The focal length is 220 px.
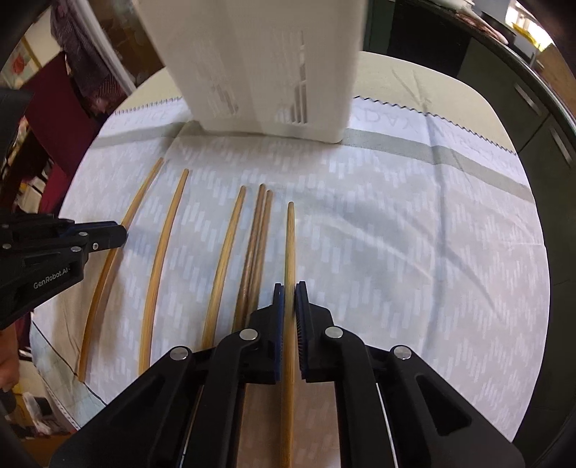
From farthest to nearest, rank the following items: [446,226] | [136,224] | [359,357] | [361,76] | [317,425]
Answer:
1. [361,76]
2. [136,224]
3. [446,226]
4. [317,425]
5. [359,357]

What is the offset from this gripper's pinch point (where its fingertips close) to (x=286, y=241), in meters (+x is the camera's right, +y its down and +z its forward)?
(-0.001, -0.034, 0.014)

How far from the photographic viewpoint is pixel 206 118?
0.17 m

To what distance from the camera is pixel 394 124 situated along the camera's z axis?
172 mm

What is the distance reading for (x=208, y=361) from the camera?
0.231ft

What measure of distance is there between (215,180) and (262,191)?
42 mm

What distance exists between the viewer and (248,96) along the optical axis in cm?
13.6

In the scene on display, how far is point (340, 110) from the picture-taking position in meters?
0.13

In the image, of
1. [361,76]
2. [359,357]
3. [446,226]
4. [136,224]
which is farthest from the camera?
[361,76]

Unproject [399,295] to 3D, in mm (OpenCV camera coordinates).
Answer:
(72, 36, 124)

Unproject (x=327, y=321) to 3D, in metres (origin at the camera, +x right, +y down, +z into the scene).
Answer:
(0.017, 0.034, 0.086)

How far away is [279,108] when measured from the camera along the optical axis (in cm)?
14.3

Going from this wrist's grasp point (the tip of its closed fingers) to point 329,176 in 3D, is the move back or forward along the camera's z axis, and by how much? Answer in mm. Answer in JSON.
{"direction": "forward", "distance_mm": 28}

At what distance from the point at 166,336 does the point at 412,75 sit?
0.40 meters

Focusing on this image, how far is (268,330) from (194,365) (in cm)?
3.3

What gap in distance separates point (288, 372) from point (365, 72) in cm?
31.4

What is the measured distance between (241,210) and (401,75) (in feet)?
0.90

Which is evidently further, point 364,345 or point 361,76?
point 361,76

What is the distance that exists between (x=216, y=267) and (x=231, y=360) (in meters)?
0.09

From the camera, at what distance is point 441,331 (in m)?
0.11

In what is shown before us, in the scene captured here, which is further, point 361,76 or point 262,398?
point 361,76

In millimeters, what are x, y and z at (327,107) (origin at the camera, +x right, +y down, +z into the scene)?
(28, -89, 132)

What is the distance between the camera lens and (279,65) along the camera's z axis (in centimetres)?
10.5

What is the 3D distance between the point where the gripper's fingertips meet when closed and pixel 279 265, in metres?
0.02

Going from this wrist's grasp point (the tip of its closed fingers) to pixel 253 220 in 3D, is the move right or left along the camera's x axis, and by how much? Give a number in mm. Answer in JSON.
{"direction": "left", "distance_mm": 23}

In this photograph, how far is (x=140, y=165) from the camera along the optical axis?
0.18 m

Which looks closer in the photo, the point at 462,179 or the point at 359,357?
the point at 359,357
